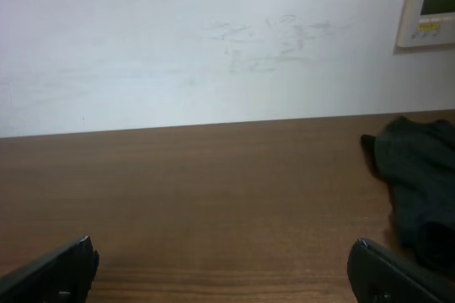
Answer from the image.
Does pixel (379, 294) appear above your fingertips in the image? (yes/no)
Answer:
No.
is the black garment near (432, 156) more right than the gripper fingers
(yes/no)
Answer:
yes
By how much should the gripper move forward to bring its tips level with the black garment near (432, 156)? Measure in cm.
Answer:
Around 29.5 centimetres forward.
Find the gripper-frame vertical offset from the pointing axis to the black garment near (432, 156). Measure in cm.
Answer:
You'd move 10.5 centimetres down.
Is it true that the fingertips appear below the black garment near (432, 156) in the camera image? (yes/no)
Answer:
Yes.
